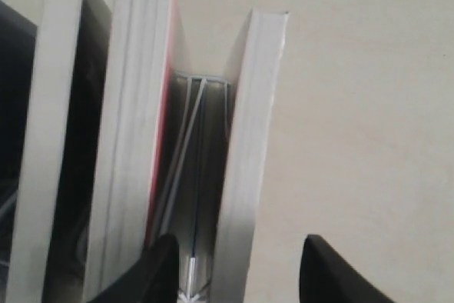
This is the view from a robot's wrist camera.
<question>How far does the outermost dark brown book at (247, 147) lie from the point of view of this shot? Use a full sentence.</question>
<answer>The outermost dark brown book at (247, 147) is at a depth of 11.7 cm.</answer>
<question>Along the gripper's pointing direction, how far is the fingertip plane from the red-covered book at (139, 108)? Use a full sentence.</question>
<answer>Moving straight along its axis, the tool tip reaches the level of the red-covered book at (139, 108) after 1.2 cm.</answer>
<question>how much to nudge the hand left or right for the red-covered book at (139, 108)
Use a full sentence.</question>
<answer>The horizontal offset in the image from the tool tip to the red-covered book at (139, 108) is 3.1 cm to the left.</answer>
<question>In the wrist camera image, what side-to-side and up-down translation aligns the tool tip with the outermost dark brown book at (247, 147)? Use a full sentence.</question>
<answer>Relative to where the gripper currently aims, the outermost dark brown book at (247, 147) lies 0.2 cm to the right and 3.5 cm up.</answer>
